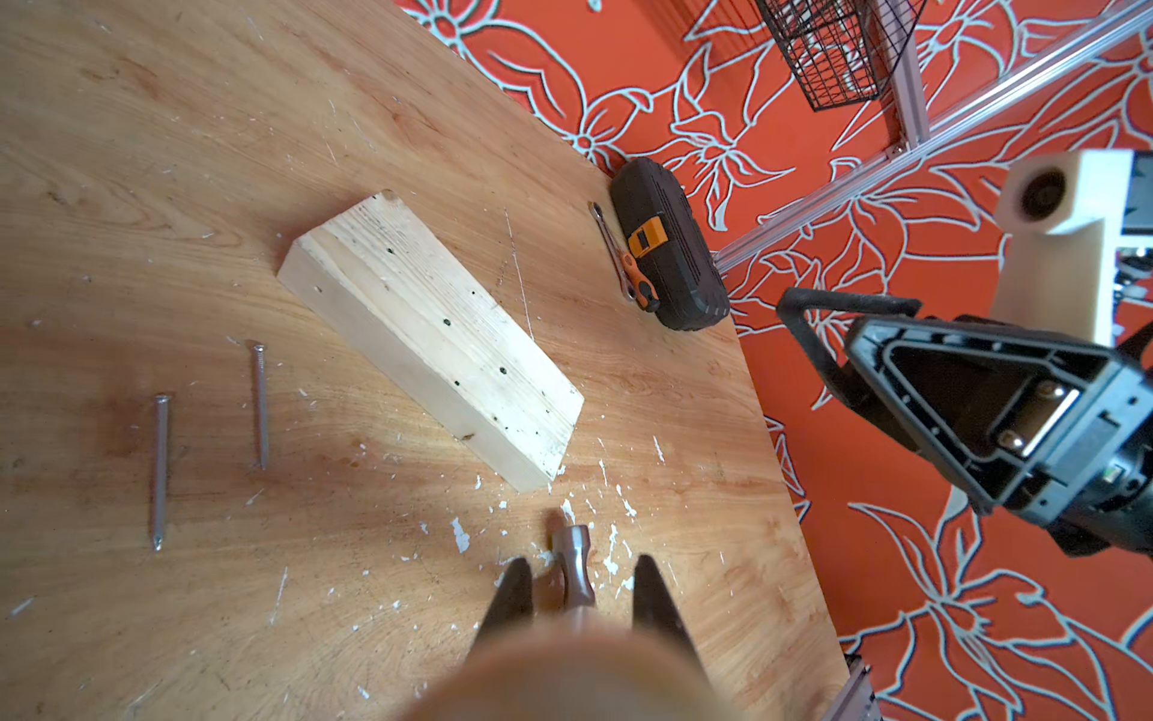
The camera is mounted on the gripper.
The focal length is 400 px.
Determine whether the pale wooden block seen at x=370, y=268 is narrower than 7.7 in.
yes
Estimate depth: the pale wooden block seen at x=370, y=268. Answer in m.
0.235 m
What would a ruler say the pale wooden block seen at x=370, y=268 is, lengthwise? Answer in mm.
198 mm
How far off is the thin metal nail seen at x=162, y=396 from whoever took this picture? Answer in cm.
17.9 cm
